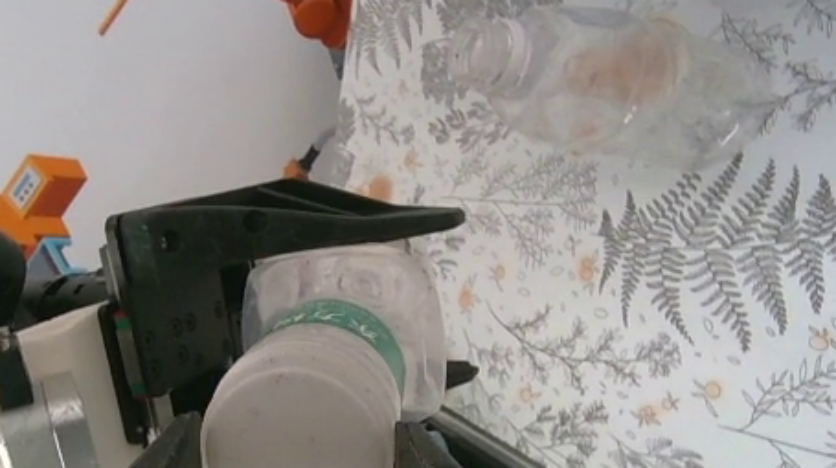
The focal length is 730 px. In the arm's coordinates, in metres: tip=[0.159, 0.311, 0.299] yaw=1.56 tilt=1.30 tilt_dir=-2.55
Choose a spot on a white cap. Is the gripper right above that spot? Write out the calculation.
White cap: at (298, 430)
Going straight down, the gripper lands at: (303, 433)
Offset right in the picture ~ 0.006 m
Offset up in the picture ~ 0.001 m
Picture right, in the arm's axes = (cos(yaw), sin(yaw)) = (cos(1.56), sin(1.56)) = (0.011, 1.000)
Picture up, in the arm's axes = (-sin(yaw), cos(yaw)) = (-1.000, 0.011)
Move = offset right * picture right + offset up * picture up = 0.006 * (0.011, 1.000) + 0.001 * (-1.000, 0.011) = (-0.001, 0.006) m
New position = tip + move = (0.159, 0.311) + (-0.001, 0.006) = (0.158, 0.317) m
Distance to move = sqrt((-0.001)**2 + 0.006**2) = 0.006 m
Lined up (within 0.02 m)? 0.006 < 0.02, so yes
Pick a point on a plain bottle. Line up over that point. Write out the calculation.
Plain bottle: at (588, 81)
Going straight down, the gripper lands at: (303, 433)
Offset right in the picture ~ -0.084 m, after correcting for the viewing angle (in raw pixels, the point is right of the landing spot)
Offset up in the picture ~ 0.137 m
Picture right, in the arm's axes = (cos(yaw), sin(yaw)) = (cos(1.56), sin(1.56)) = (0.011, 1.000)
Picture up, in the arm's axes = (-sin(yaw), cos(yaw)) = (-1.000, 0.011)
Move = offset right * picture right + offset up * picture up = -0.084 * (0.011, 1.000) + 0.137 * (-1.000, 0.011) = (-0.138, -0.082) m
New position = tip + move = (0.159, 0.311) + (-0.138, -0.082) = (0.021, 0.229) m
Distance to move = sqrt((-0.138)**2 + (-0.082)**2) = 0.161 m
Lined up to begin with (within 0.02 m)? 0.161 >= 0.02, so no
